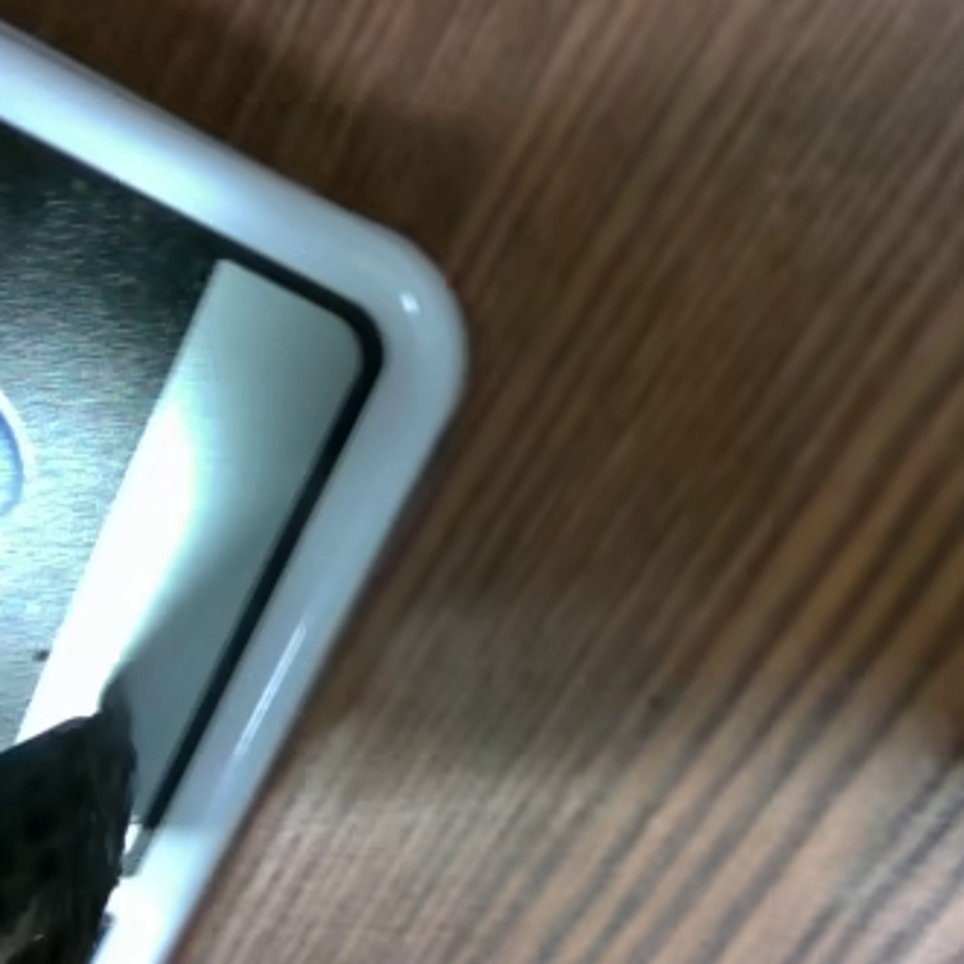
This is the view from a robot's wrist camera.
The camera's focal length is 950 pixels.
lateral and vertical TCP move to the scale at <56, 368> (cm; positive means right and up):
[-5, 4]
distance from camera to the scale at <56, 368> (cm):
8
